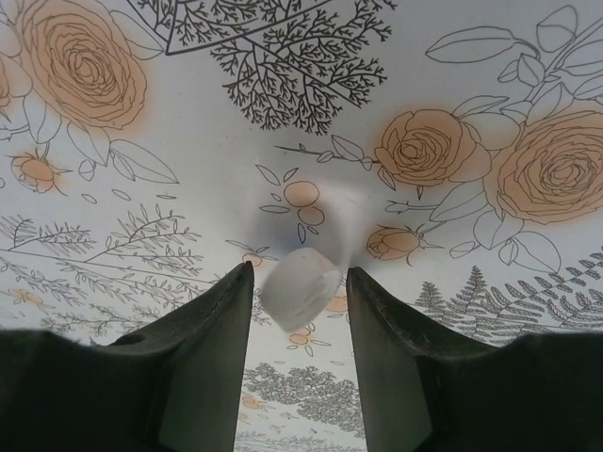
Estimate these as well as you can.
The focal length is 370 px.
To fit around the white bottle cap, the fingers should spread 3.2 cm.
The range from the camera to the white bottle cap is 14.0 cm.
